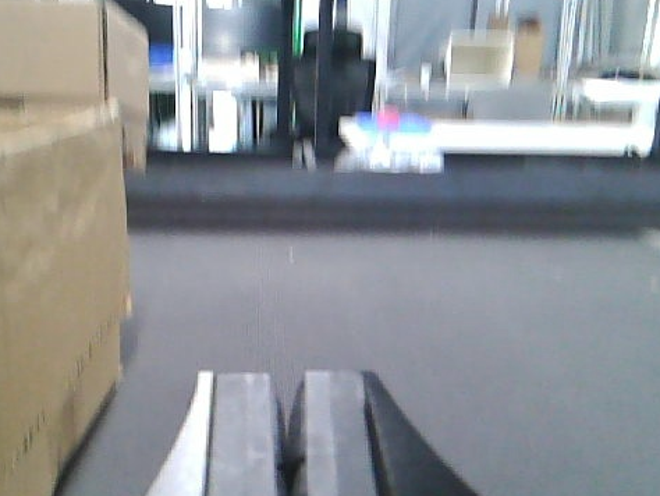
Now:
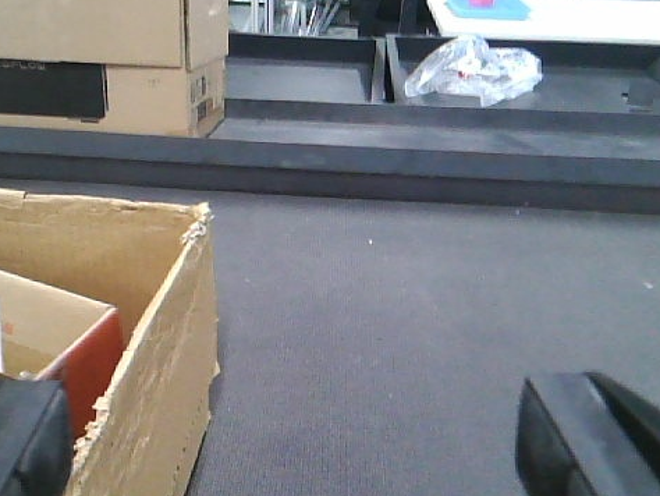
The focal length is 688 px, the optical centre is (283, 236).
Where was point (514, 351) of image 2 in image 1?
[436, 317]
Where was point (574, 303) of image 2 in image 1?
[490, 286]
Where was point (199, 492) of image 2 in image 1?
[108, 424]
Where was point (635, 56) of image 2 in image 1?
[528, 158]
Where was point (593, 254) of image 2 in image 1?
[505, 256]
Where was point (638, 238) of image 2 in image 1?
[544, 246]
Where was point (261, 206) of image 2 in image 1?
[181, 235]
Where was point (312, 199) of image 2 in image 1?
[233, 231]
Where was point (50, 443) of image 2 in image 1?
on the gripper
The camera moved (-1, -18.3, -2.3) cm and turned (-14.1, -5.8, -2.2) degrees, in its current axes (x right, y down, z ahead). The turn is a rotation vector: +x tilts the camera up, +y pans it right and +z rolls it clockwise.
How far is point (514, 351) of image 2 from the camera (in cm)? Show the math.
Same point in image 1: (436, 317)
Lens distortion: small
With the camera's turn undone = (436, 317) rotated by (14.1, 5.8, 2.2) degrees = (511, 154)
Parallax in y = 154 - 351 = -197 px
Pixels from centre = 154 - 236 = -82 px
Depth = (focal length × move down - pixels from centre × move ahead) / parallax = (688 × (-18.3) - (-82) × (-2.3)) / (-197) = (-12590.4 - 188.6) / (-197) = -12779 / (-197) = 64.9 cm
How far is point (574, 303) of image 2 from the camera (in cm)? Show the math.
Same point in image 1: (490, 286)
Lens distortion: small
With the camera's turn undone = (490, 286) rotated by (14.1, 5.8, 2.2) degrees = (573, 124)
Parallax in y = 124 - 303 = -179 px
Pixels from centre = 124 - 236 = -112 px
Depth = (focal length × move down - pixels from centre × move ahead) / parallax = (688 × (-18.3) - (-112) × (-2.3)) / (-179) = (-12590.4 - 257.6) / (-179) = -12848 / (-179) = 71.8 cm
